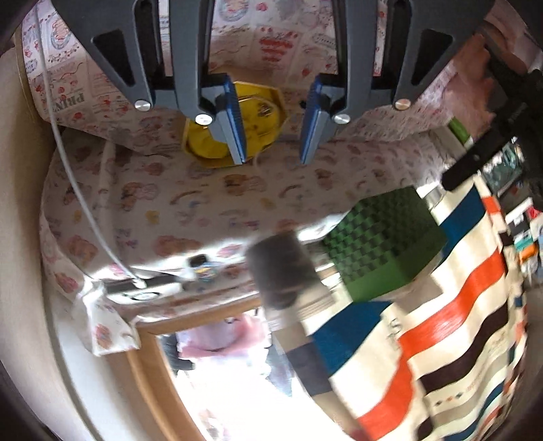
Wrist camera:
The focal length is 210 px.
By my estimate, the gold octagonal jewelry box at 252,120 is 24 centimetres from the camera.
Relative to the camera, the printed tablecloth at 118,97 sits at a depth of 15 centimetres.
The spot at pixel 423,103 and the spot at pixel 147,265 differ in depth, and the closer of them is the spot at pixel 147,265.
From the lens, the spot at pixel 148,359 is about 23 centimetres away.
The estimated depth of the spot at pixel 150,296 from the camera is 22 centimetres.
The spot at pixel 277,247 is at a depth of 24 centimetres.
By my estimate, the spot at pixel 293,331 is 21 centimetres from the camera.
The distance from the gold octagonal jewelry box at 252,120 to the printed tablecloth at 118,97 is 17 centimetres.
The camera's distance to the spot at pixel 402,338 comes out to 32 centimetres.
